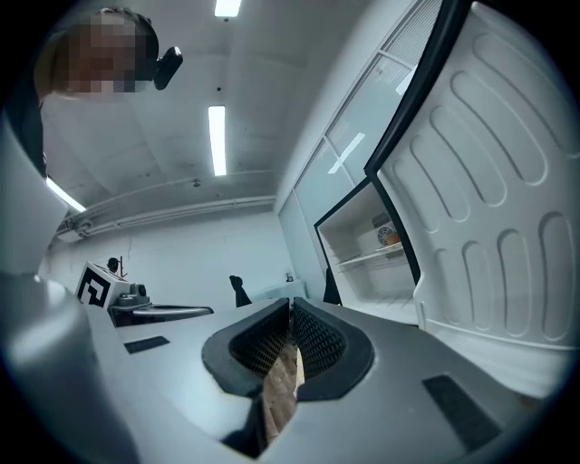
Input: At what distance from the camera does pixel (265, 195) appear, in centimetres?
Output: Roughly 342 cm
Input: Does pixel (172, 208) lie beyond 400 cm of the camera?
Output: No
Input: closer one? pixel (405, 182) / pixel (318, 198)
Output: Pixel (405, 182)
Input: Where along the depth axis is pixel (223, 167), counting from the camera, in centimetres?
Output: Roughly 200 cm
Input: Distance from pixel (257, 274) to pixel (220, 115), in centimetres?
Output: Roughly 281 cm
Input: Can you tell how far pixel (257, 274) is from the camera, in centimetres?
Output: Roughly 285 cm
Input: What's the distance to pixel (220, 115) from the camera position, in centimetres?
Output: Roughly 122 cm
